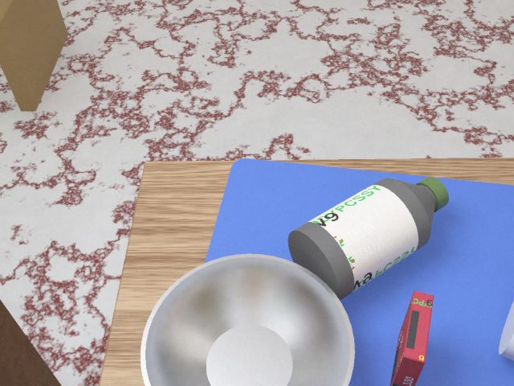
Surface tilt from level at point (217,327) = 30°
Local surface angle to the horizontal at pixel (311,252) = 90°
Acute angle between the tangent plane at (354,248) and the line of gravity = 56°
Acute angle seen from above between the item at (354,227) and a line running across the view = 34°
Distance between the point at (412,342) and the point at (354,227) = 4 inches
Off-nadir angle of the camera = 42°
